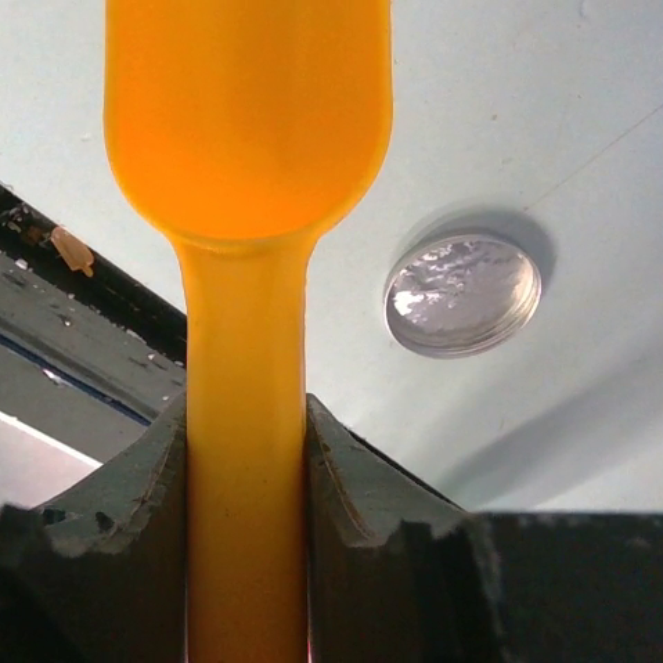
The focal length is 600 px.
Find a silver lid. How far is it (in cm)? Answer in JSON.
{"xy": [465, 281], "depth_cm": 33.6}
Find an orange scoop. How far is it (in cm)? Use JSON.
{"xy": [249, 78], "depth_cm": 10.1}
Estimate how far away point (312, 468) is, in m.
0.102
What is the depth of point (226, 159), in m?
0.104
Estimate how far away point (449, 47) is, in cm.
25.8
